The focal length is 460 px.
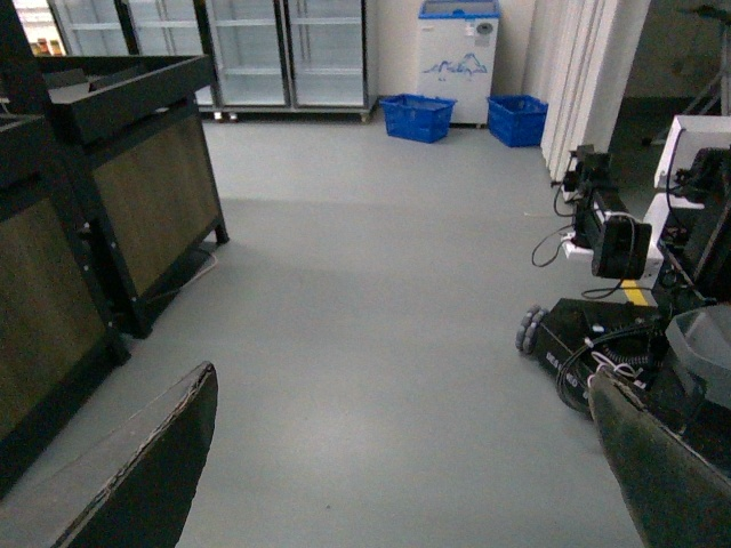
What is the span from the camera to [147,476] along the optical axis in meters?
0.074

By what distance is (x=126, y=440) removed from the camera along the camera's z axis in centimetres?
7.4

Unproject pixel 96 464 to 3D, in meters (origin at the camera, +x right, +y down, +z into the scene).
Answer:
(-0.041, 0.028, 0.069)

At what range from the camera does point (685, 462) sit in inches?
2.87

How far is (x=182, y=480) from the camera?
3.32 inches

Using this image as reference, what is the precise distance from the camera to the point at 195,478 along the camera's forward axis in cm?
9.1

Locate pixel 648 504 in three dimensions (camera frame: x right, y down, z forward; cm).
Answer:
(5.1, 4.1, 8.2)

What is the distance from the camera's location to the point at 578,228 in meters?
1.074

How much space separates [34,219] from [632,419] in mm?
1198

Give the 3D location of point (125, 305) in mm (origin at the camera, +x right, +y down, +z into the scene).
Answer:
(-692, 74, 1298)

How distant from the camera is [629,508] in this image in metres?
0.087

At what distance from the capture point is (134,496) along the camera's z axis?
2.77 inches

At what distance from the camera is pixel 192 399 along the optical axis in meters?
0.086
